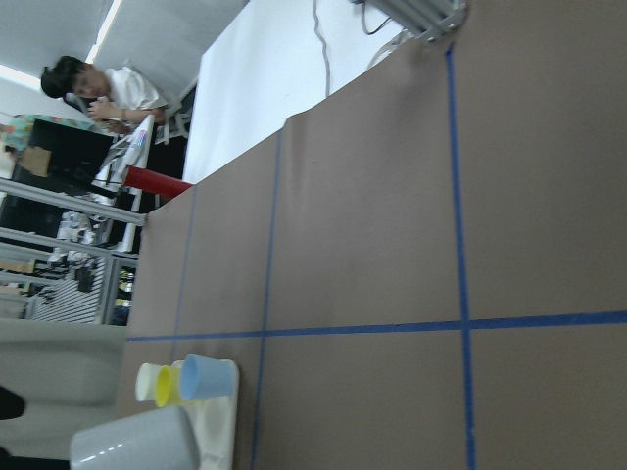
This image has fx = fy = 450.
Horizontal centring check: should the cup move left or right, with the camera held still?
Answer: Right.
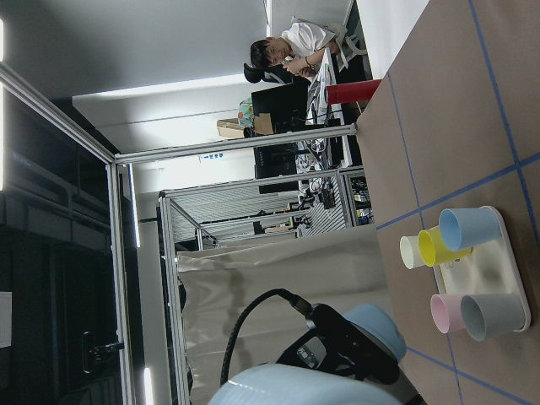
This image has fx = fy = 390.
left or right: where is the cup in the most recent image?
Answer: Right.
